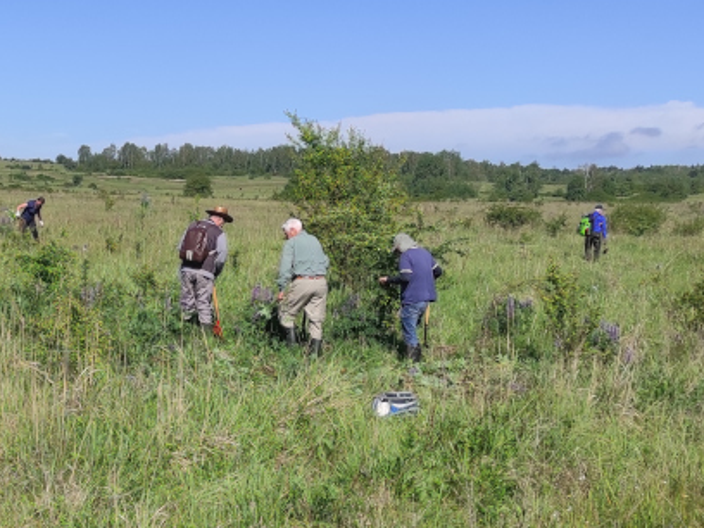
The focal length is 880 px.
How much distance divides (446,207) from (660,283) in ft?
86.6

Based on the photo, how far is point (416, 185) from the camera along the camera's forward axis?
7426 centimetres

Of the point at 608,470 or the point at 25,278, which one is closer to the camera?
the point at 608,470

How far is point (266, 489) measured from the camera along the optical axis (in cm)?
480

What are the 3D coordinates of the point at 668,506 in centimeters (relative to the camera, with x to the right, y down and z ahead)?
(169, 134, 519)

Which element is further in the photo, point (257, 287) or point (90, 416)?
point (257, 287)

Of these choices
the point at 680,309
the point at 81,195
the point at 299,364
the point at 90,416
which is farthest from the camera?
the point at 81,195

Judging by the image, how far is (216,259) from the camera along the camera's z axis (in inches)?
355

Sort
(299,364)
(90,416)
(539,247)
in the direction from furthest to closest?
(539,247), (299,364), (90,416)

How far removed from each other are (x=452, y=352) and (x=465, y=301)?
117 inches

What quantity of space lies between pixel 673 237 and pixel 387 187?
18.2 meters

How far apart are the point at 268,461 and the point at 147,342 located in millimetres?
2868

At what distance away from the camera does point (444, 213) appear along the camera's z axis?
34.2 m

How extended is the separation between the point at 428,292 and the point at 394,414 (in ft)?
8.67

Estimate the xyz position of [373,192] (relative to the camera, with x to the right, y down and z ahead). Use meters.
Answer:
(0.22, -0.86, 11.07)

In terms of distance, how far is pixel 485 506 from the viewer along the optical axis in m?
4.78

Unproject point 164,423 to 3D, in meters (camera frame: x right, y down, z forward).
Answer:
(-1.18, 1.01, 5.42)

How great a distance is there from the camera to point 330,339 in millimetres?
9557

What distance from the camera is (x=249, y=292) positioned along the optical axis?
11.7 metres

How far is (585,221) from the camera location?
20.1 metres

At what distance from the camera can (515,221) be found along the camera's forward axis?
101 ft

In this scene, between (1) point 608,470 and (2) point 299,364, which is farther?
(2) point 299,364

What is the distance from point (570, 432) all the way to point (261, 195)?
54733mm
